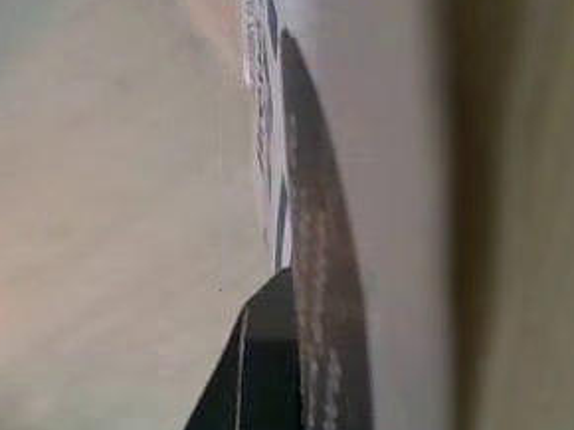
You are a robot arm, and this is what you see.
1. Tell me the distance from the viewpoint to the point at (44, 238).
83.0 cm
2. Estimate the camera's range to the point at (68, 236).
82.3 cm
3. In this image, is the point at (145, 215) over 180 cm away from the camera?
No
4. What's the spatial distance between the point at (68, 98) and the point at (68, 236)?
14.8 cm
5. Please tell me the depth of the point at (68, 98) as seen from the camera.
84.2 cm
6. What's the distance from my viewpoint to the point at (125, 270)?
80.1 cm
